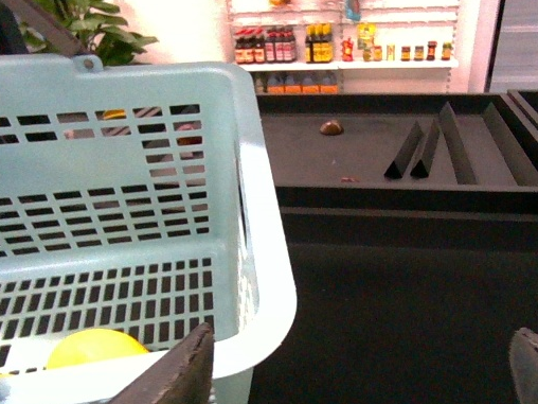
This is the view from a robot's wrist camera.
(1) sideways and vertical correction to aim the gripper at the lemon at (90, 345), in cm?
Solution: 18.9 cm left and 15.4 cm down in the tool frame.
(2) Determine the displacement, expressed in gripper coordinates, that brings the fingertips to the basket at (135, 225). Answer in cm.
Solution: In the gripper's frame, the offset from the fingertips to the basket at (135, 225) is 20.9 cm left, 12.9 cm down and 31.2 cm forward.
